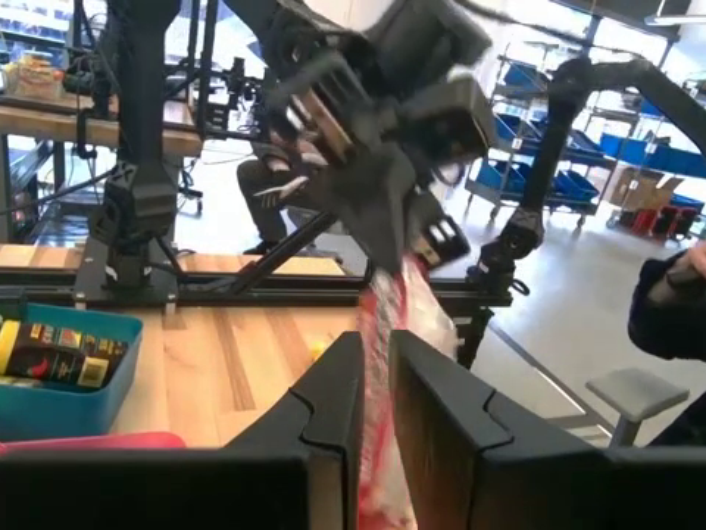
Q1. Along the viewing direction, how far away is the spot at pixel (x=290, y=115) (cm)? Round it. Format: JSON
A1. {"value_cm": 28}

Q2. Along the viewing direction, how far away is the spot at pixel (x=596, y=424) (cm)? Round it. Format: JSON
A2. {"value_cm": 221}

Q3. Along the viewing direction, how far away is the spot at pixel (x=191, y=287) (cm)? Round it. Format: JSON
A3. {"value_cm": 66}

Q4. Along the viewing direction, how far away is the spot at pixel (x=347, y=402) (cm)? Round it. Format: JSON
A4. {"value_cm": 7}

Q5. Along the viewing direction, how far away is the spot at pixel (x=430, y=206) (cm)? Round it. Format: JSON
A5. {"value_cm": 33}

